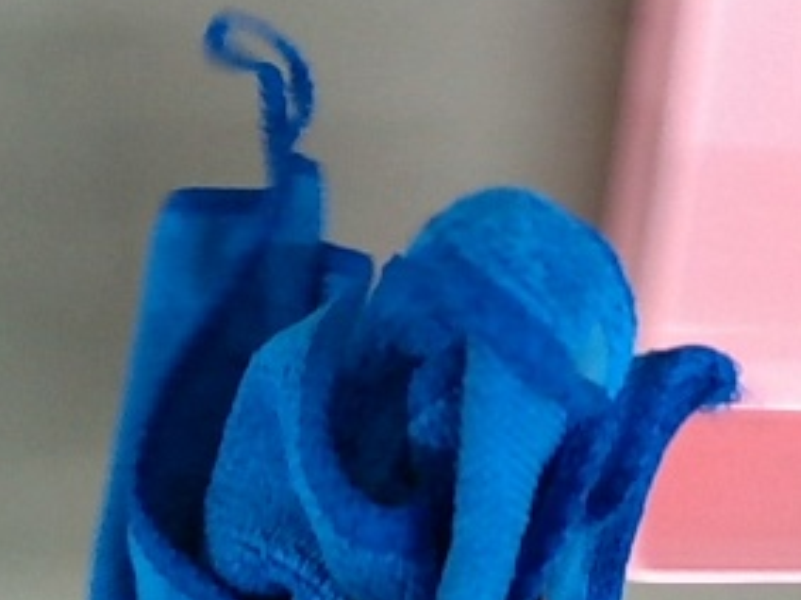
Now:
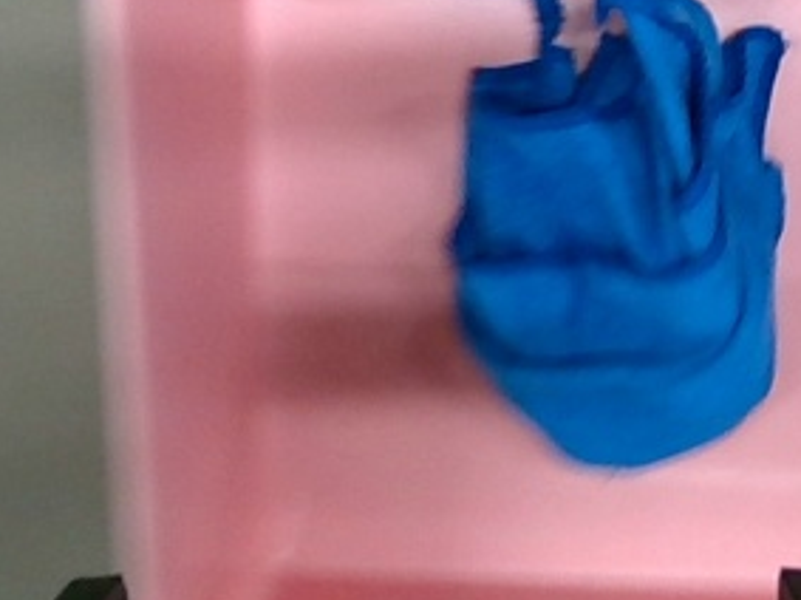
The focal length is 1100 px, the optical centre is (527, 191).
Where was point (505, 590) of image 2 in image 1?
[797, 420]
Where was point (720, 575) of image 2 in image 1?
out of view
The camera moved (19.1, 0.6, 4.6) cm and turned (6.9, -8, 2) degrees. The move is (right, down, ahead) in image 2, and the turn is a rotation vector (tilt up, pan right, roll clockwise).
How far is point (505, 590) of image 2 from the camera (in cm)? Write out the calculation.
Same point in image 1: (797, 420)
Lens distortion: small
Without the rotation = (797, 420) rotated by (-6.9, 8, -2) degrees = (990, 564)
Parallax in x = 990 - 505 = 485 px
Pixels from centre = 990 - 527 = 463 px
Depth = (focal length * move right - pixels from centre * move ahead) / parallax = (1100 * 19.1 - 463 * 4.6) / 485 = (21010 - 2129.8) / 485 = 18880.2 / 485 = 38.9 cm
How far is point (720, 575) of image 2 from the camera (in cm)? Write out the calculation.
Same point in image 1: out of view, so can't triangulate
Estimated depth: about 39.3 cm
